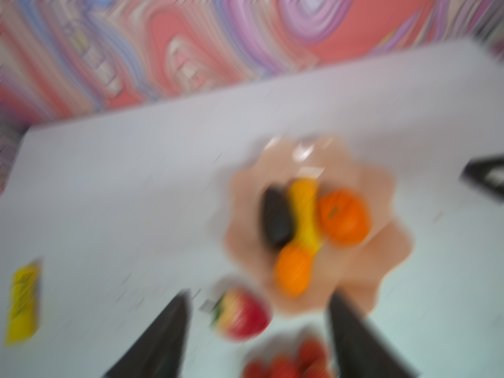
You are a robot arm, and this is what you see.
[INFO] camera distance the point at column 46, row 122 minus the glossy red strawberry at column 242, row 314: 27.4 centimeters
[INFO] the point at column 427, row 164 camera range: 37.8 centimeters
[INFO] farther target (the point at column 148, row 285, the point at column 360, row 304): The point at column 148, row 285
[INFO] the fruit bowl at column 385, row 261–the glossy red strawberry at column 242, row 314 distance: 19.4 centimeters
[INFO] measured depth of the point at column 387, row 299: 29.8 centimeters
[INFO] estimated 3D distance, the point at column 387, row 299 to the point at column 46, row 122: 81.4 centimeters
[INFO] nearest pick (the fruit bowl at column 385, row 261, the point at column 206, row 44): The fruit bowl at column 385, row 261
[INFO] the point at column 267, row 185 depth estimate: 35.9 centimeters
